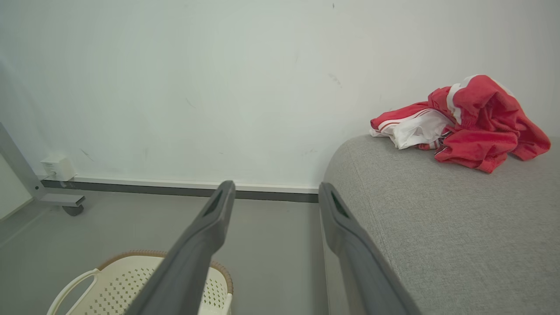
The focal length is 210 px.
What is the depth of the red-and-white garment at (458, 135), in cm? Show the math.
True size: about 12.7 cm
Endpoints: (441, 88), (471, 167)
Apparent size = sqrt((471 - 441)^2 + (167 - 88)^2) = 85 px
Depth = focal length * true size / apparent size = 210 * 12.7 / 85 = 31.4 cm
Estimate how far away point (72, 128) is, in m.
0.74
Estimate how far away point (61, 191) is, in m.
0.88
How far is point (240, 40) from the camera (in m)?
0.54
